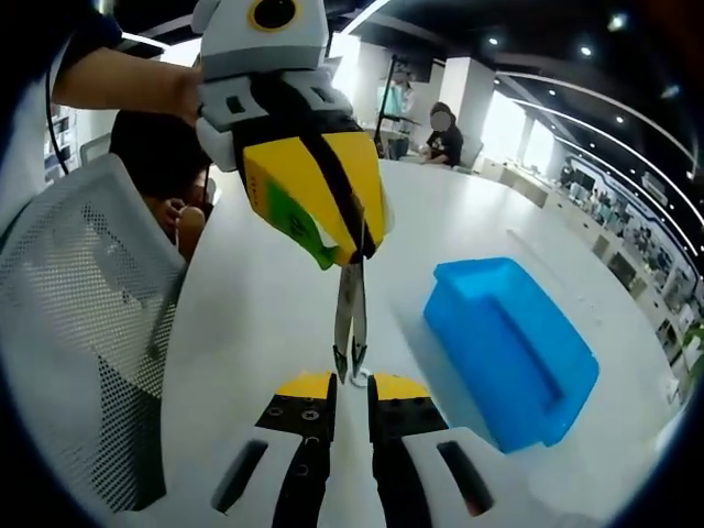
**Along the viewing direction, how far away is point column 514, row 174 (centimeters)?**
231.3 cm

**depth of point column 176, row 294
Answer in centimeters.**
19.4 cm

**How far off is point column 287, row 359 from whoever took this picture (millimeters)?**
156 mm

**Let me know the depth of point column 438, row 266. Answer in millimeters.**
182 mm

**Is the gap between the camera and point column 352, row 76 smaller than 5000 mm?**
yes

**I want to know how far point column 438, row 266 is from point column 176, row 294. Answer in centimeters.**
25.9 cm

